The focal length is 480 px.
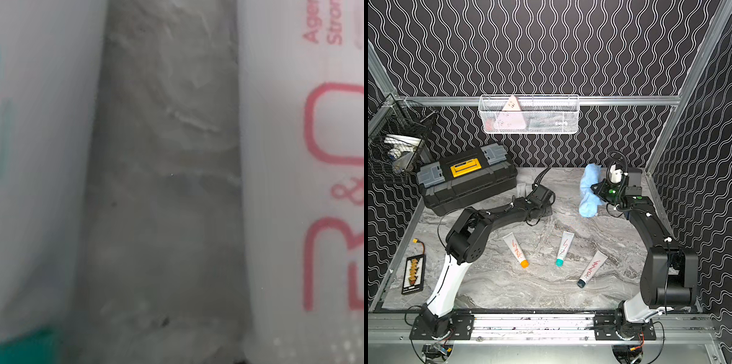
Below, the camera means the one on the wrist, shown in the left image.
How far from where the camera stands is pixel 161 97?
10.9 cm

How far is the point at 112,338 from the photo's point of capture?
107mm

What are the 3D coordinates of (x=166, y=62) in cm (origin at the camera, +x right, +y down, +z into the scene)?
(-0.2, -2.4, 10.9)

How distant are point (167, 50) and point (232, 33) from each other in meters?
0.014

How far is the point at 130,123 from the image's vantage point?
0.109 m

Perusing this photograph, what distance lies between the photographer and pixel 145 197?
0.354 ft

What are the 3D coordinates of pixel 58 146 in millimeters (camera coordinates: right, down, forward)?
(-19, -6, 93)

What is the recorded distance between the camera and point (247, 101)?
9.6 cm

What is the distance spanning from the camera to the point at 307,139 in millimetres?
88

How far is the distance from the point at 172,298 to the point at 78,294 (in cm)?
1.8

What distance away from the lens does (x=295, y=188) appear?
8.8 centimetres

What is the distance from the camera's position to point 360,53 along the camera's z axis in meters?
0.088

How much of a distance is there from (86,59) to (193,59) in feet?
0.075

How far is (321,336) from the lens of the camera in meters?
0.083

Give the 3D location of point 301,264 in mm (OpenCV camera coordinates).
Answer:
(21, 14, 86)

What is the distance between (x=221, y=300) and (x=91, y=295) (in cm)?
2.5

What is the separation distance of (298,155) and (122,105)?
1.58 inches
